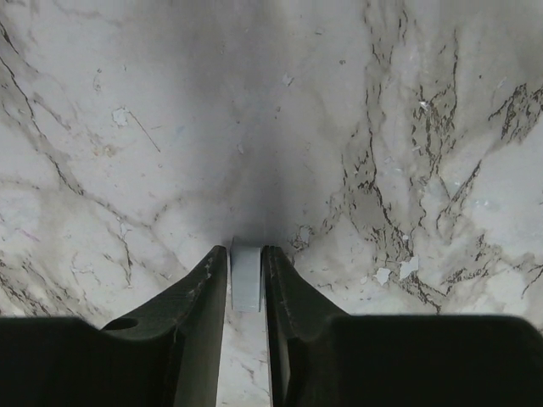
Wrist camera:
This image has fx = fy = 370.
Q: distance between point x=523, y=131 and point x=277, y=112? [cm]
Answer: ~7.9 centimetres
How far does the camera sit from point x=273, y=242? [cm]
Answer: ~14.9 centimetres
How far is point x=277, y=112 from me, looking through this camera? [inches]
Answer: ~4.8 inches
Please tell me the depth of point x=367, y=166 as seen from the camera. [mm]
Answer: ~129 millimetres
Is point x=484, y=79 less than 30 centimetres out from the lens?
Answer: yep
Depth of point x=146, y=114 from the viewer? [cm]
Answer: ~12.6 centimetres
